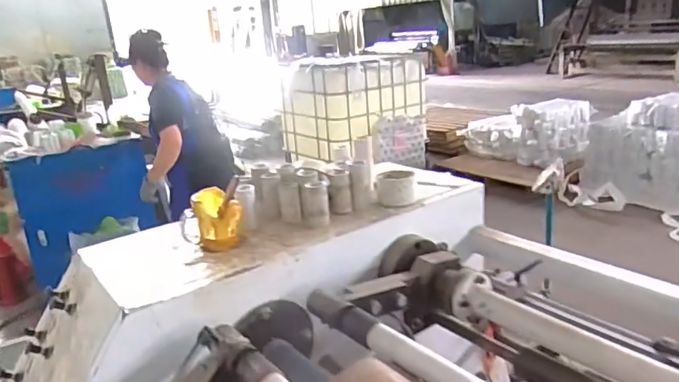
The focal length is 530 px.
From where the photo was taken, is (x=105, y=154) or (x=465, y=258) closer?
(x=465, y=258)

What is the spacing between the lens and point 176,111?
7.438 feet

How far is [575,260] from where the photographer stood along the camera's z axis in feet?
3.410

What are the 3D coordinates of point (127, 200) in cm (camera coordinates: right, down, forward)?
(-103.5, 4.7, 258.4)

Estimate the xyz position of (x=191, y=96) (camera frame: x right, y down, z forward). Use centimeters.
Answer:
(-63.1, -40.2, 226.2)

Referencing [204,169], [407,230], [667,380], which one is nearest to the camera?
[667,380]

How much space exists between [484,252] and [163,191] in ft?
5.492

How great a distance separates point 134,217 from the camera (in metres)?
2.596

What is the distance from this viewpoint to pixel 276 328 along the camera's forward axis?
898mm

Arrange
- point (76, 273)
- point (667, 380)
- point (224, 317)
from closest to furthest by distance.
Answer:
point (667, 380)
point (224, 317)
point (76, 273)

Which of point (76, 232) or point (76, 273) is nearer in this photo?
point (76, 273)

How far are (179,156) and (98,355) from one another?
66.17 inches

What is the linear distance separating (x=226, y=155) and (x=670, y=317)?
73.76 inches

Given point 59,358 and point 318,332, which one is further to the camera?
point 318,332

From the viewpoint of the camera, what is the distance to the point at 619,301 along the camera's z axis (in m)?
0.942

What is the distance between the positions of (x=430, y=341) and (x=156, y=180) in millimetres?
1603

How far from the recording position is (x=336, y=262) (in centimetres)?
96.9

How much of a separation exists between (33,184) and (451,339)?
2.112m

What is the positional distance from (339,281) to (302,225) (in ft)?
0.461

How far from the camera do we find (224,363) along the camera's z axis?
2.407 feet

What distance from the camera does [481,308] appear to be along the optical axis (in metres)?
0.900

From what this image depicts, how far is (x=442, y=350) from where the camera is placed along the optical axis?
3.917ft

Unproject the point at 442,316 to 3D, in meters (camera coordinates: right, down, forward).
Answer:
(0.206, 0.253, 1.066)
